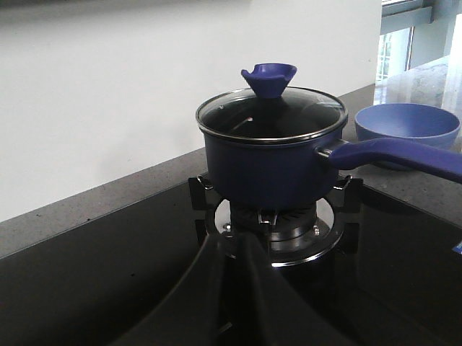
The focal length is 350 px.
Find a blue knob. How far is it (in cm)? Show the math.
Position in the image: (268, 79)
Edge pixels: (246, 81), (289, 81)
Apparent size = 289 - 246 = 43 px
Actual size ≈ 4.6 cm
Distance = focal length * actual size / apparent size = 350 * 4.6 / 43 = 37.4 cm
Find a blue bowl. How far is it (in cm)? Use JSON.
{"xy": [427, 125], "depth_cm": 58.8}
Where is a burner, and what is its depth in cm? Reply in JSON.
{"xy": [304, 234], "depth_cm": 41.4}
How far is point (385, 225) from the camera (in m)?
0.438
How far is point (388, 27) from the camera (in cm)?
148.2
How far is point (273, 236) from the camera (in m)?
0.405
